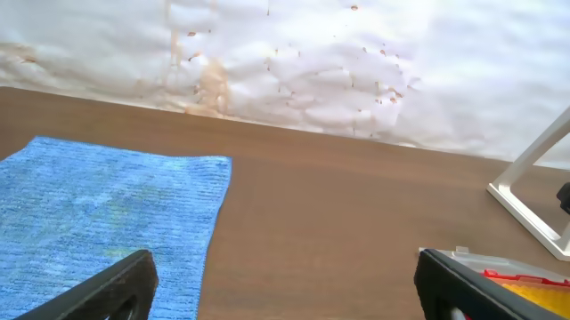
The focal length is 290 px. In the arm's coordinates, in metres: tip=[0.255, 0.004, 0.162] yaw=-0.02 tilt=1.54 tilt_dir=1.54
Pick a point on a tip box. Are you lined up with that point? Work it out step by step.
Tip box: pixel (525, 277)
Where the gripper would land if lowered straight down: below the image
Gap right in the image ~ 0.312 m
Gap up in the image ~ 0.179 m
Image right, in the arm's axes = (cos(yaw), sin(yaw)) = (cos(-0.02), sin(-0.02)) = (1.000, -0.020)
Image up, in the arm's axes = (-sin(yaw), cos(yaw)) = (0.020, 1.000)
Move = gap right * image right + gap up * image up = 0.312 * (1.000, -0.020) + 0.179 * (0.020, 1.000) = (0.316, 0.173) m
Goal = tip + move = (0.255, 0.004) + (0.316, 0.173) = (0.571, 0.177) m
Distance to move = sqrt(0.316**2 + 0.173**2) = 0.360 m
Lined up (within 0.02 m)? 0.360 >= 0.02, so no
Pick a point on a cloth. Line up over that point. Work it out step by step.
Cloth: pixel (98, 213)
Where the gripper would land if lowered straight down: below the image
Gap right in the image ~ -0.192 m
Gap up in the image ~ 0.178 m
Image right, in the arm's axes = (cos(yaw), sin(yaw)) = (cos(-0.02), sin(-0.02)) = (1.000, -0.020)
Image up, in the arm's axes = (-sin(yaw), cos(yaw)) = (0.020, 1.000)
Move = gap right * image right + gap up * image up = -0.192 * (1.000, -0.020) + 0.178 * (0.020, 1.000) = (-0.188, 0.182) m
Goal = tip + move = (0.255, 0.004) + (-0.188, 0.182) = (0.067, 0.186) m
Distance to move = sqrt((-0.188)**2 + 0.182**2) = 0.262 m
Lined up already (within 0.02 m)? 0.262 >= 0.02, so no
